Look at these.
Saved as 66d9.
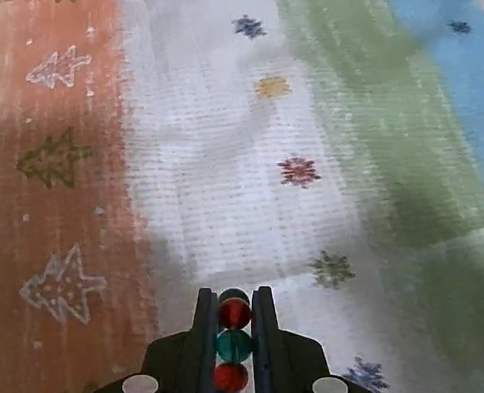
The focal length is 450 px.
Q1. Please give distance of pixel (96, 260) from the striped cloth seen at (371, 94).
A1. 199 millimetres

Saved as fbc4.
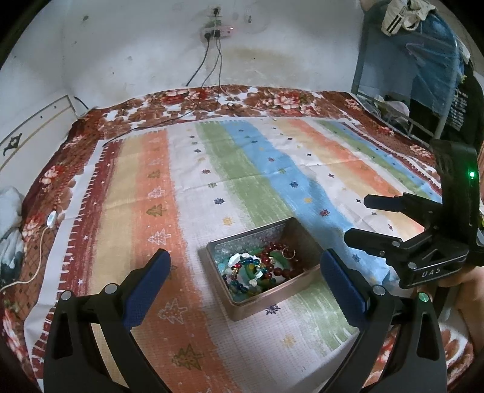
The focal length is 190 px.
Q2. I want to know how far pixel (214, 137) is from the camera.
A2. 613 millimetres

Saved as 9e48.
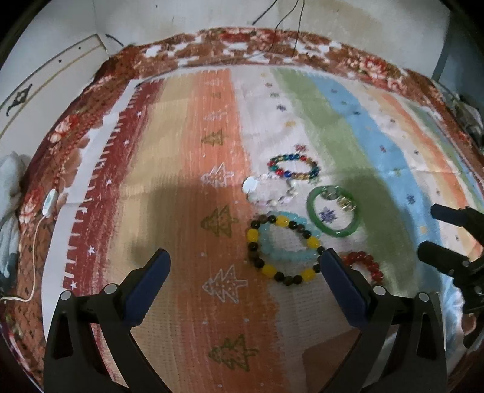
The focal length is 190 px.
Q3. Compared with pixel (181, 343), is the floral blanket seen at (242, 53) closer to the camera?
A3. no

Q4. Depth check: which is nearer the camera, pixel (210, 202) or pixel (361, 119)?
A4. pixel (210, 202)

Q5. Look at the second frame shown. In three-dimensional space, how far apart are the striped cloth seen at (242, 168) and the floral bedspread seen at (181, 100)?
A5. 712 millimetres

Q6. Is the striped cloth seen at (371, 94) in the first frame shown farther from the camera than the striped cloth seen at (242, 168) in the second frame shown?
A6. no

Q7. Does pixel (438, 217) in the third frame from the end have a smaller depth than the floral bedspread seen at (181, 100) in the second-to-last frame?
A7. yes

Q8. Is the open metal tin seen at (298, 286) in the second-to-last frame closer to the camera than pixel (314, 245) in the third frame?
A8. no

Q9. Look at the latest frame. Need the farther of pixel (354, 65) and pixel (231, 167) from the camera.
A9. pixel (354, 65)

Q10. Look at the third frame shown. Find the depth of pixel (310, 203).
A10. 220 millimetres

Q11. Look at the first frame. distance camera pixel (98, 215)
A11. 213 millimetres

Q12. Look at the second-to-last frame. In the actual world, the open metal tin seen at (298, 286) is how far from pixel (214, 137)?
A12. 541 millimetres

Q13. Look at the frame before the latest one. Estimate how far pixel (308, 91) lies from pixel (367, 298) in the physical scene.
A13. 1344 millimetres

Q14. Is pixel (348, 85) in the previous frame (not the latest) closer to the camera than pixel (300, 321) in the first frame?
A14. no

